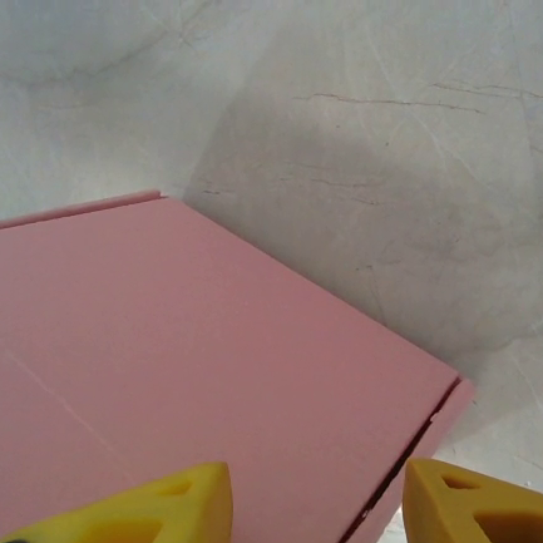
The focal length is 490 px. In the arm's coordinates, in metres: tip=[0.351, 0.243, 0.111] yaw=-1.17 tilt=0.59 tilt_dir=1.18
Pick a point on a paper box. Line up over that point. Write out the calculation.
Paper box: at (108, 345)
Going straight down, the gripper lands at: (389, 420)
Offset right in the image ≈ -0.066 m
Offset up in the image ≈ 0.023 m
Image right, in the arm's axes = (cos(yaw), sin(yaw)) = (cos(-1.17), sin(-1.17)) = (0.390, -0.921)
Image up, in the arm's axes = (-sin(yaw), cos(yaw)) = (0.921, 0.390)
Move = offset right × image right + offset up × image up = -0.066 × (0.390, -0.921) + 0.023 × (0.921, 0.390) = (-0.005, 0.070) m
Goal = tip + move = (0.351, 0.243) + (-0.005, 0.070) = (0.346, 0.313) m
Distance to move = √((-0.005)² + 0.070²) = 0.070 m
Lined up already (within 0.02 m)? 0.070 ≥ 0.02, so no
